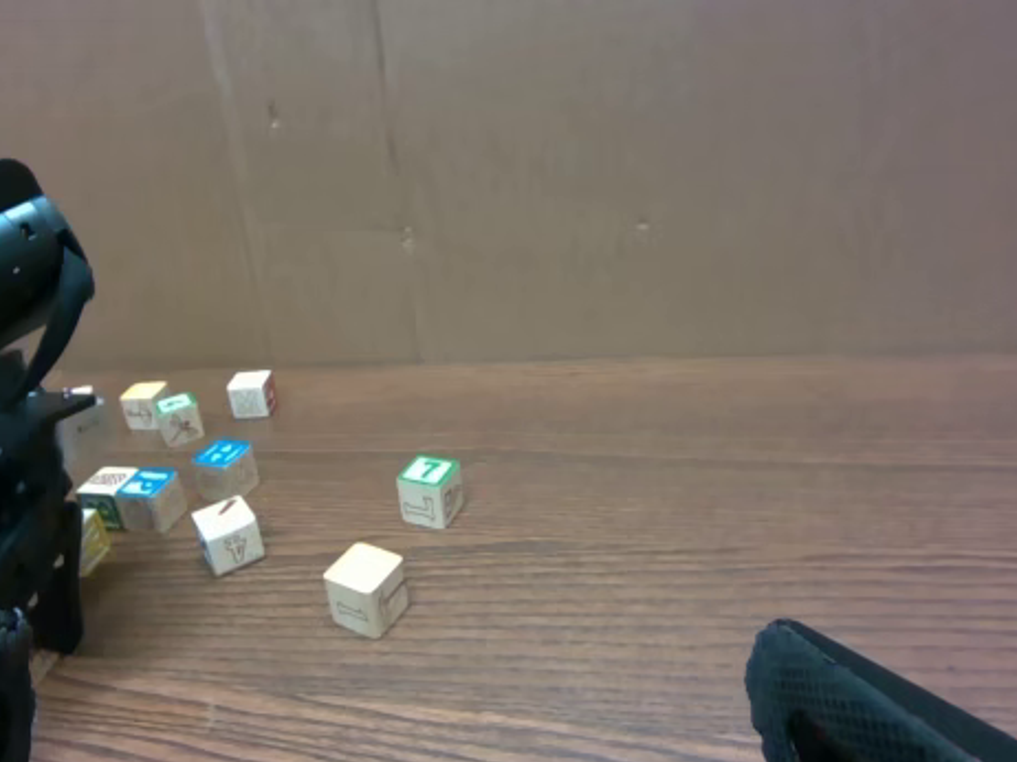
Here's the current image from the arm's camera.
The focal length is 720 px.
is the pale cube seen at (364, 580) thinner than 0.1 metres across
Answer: yes
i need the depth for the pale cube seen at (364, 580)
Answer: 0.345 metres
